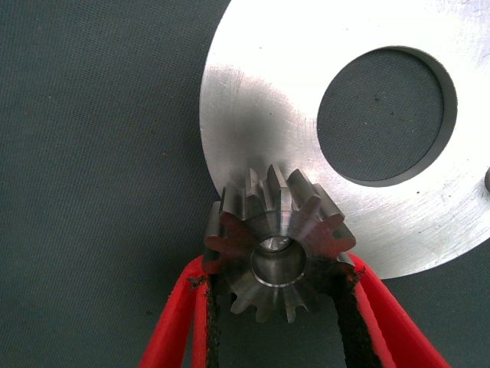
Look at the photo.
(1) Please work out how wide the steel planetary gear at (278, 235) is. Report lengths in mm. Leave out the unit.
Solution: 37
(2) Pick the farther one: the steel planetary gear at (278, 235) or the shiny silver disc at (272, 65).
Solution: shiny silver disc
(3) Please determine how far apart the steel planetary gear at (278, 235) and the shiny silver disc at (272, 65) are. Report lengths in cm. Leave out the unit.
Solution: 6.1
